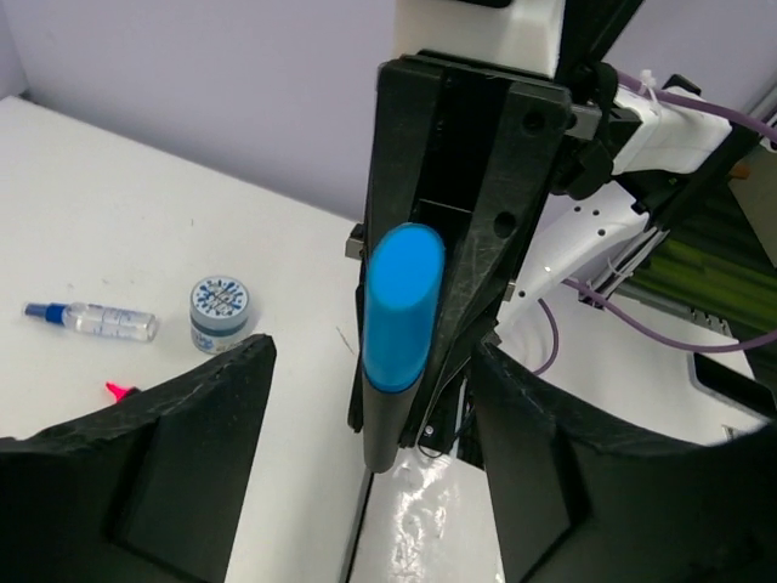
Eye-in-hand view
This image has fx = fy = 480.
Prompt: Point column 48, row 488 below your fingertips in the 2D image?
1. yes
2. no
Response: 1. yes

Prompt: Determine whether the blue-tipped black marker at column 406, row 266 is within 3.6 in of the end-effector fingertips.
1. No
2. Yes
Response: 2. Yes

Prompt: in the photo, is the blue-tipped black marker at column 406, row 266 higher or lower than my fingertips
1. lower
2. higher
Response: 2. higher

